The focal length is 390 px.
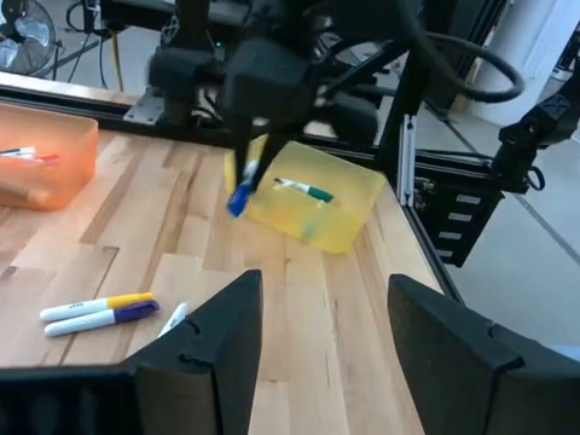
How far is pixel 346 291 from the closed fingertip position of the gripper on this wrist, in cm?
32.3

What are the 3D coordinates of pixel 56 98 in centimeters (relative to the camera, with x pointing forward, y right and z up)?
(66.6, -39.7, 20.2)

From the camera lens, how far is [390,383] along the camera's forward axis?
335mm

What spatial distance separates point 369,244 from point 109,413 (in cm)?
48.2

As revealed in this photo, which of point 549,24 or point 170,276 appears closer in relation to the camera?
point 170,276

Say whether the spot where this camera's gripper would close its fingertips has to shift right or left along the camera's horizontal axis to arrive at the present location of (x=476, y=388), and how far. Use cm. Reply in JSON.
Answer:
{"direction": "right", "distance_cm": 2.0}

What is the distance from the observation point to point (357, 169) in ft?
1.78

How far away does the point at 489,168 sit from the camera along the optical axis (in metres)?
0.77

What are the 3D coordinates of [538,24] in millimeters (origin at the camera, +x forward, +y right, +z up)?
(3404, 2190, 1700)

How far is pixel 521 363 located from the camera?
2.37 inches

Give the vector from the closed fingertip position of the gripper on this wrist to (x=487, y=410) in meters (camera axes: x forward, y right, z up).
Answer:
(-0.047, 0.020, -0.011)

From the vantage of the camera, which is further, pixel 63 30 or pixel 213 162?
pixel 63 30

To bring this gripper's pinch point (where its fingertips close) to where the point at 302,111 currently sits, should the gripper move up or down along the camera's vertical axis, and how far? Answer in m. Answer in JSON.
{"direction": "up", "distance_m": 0.090}

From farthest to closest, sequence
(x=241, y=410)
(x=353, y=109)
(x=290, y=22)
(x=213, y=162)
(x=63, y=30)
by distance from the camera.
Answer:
(x=63, y=30), (x=213, y=162), (x=353, y=109), (x=290, y=22), (x=241, y=410)

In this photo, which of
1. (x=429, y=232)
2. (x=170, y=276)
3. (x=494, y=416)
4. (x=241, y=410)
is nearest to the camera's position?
(x=494, y=416)

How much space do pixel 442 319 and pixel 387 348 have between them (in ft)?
1.03

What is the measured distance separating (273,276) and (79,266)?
0.19 meters

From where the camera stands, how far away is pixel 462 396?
69 millimetres

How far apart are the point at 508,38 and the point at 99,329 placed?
13.813 ft

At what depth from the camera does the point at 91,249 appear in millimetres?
402

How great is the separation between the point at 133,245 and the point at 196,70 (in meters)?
0.20

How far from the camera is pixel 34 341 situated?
0.31 metres

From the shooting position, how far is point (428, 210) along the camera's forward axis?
2.443 feet

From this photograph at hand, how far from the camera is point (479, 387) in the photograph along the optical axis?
6.4cm

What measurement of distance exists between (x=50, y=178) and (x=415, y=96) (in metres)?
0.53

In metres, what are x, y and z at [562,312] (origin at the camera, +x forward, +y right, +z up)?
(1.932, 1.374, -0.478)

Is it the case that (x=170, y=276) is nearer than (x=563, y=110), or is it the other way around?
(x=170, y=276)
